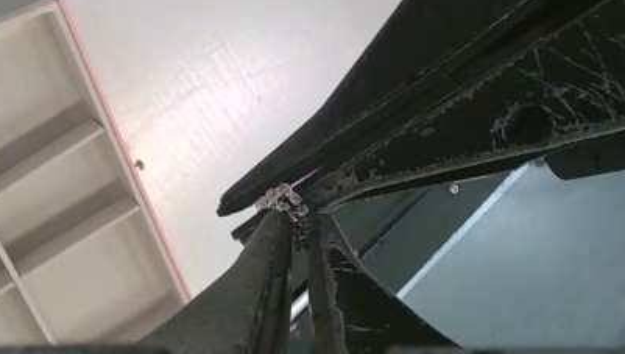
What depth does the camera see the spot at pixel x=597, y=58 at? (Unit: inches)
4.1in

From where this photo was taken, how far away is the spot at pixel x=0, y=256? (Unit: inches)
15.0in

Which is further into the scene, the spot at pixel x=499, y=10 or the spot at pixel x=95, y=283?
the spot at pixel x=95, y=283

